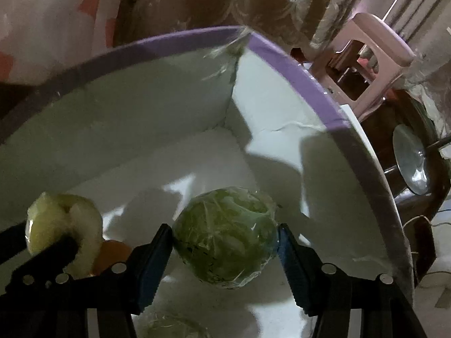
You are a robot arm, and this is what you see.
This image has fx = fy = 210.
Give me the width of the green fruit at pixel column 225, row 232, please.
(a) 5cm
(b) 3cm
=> a
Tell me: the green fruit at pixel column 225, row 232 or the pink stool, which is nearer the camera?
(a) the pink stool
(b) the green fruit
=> b
